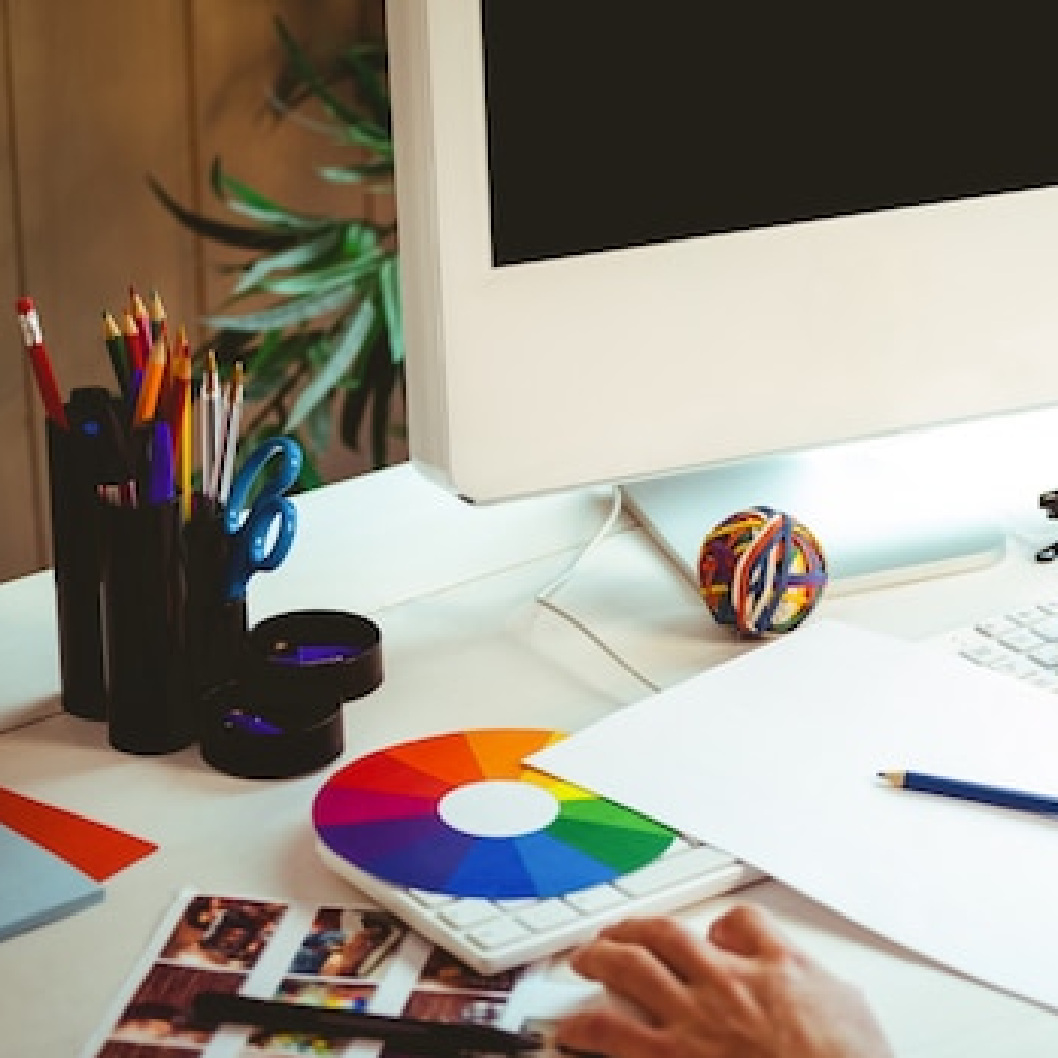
(1) which of the monitor stand at <832, 507> and the white keyboard at <719, 868> does the camera see from farther away
Solution: the monitor stand
(2) Camera-to-color wheel guide at <480, 820> range? I need it in feet. Say it as you would aloud.
Solution: five feet
